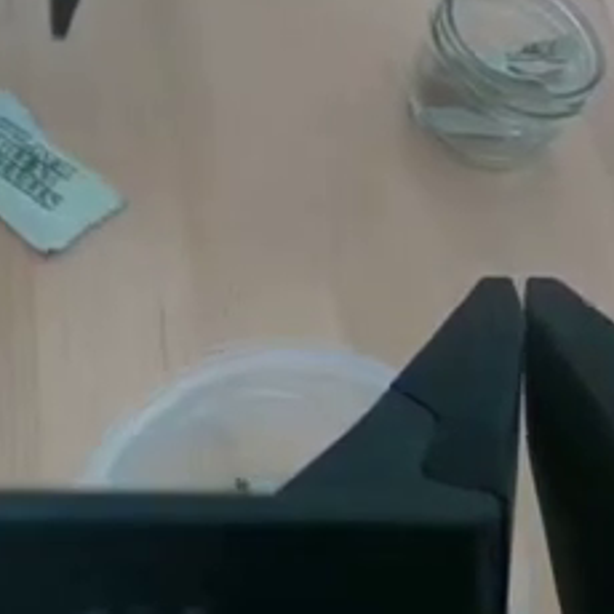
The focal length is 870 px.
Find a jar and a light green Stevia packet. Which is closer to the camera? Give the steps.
Jar: pixel (513, 57), depth: about 34.5 cm
Light green Stevia packet: pixel (38, 188), depth: about 27.7 cm
Comparison: 27.7 < 34.5
Closer: light green Stevia packet
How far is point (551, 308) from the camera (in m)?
0.094
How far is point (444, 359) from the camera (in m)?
0.081
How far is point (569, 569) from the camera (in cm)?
8.1
